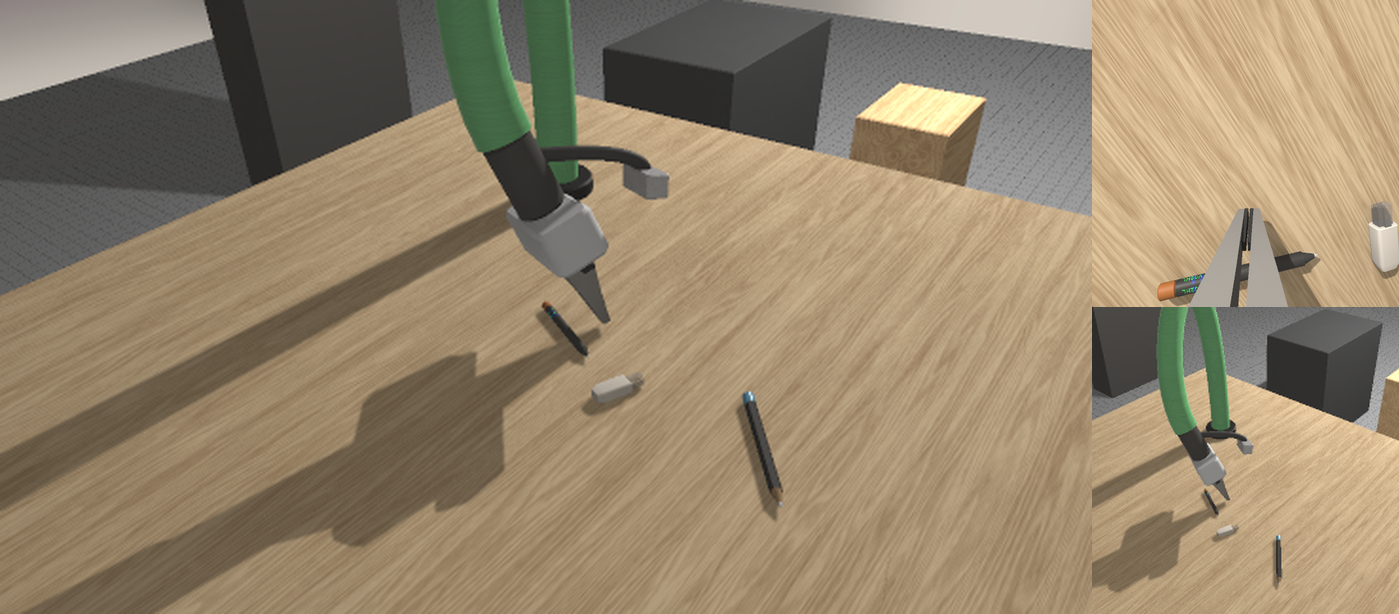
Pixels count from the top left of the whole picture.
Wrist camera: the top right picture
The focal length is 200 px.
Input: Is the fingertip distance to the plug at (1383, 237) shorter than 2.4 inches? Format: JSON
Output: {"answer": false}
